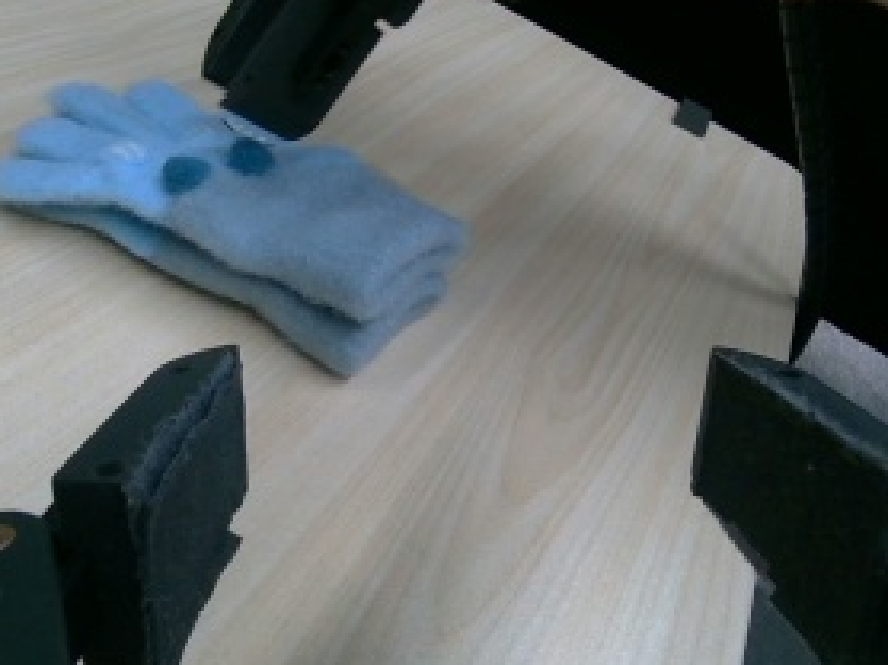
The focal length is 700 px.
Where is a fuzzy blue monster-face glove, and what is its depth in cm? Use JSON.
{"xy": [269, 222], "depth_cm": 18.7}
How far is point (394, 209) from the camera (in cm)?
20.2
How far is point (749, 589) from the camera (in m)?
0.19
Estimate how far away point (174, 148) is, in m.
0.20
